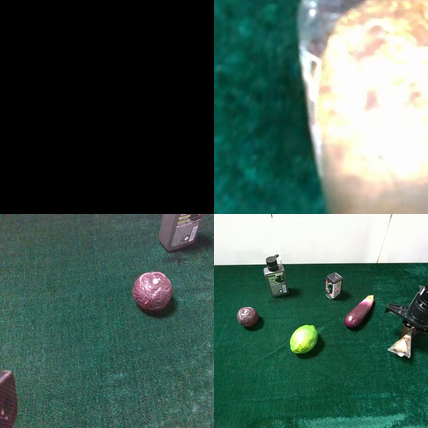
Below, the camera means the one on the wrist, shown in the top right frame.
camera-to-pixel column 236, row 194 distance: 13.8 centimeters
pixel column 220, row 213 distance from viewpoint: 14.2 centimeters
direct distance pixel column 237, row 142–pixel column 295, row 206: 2.2 centimeters
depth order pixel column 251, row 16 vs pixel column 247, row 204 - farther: pixel column 247, row 204
